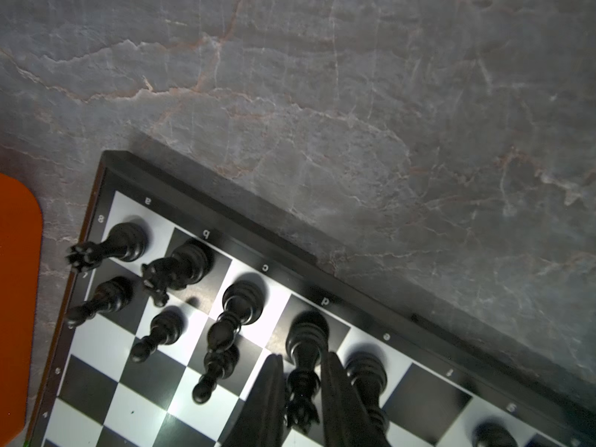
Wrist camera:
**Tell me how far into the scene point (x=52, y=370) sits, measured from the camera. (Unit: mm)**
Around 148 mm

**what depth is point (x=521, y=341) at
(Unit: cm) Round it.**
Around 12 cm

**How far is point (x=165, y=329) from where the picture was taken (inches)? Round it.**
Around 5 in

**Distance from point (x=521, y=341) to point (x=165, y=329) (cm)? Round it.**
Around 18 cm

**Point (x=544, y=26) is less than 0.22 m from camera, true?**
Yes

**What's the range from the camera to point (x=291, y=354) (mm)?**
Around 108 mm

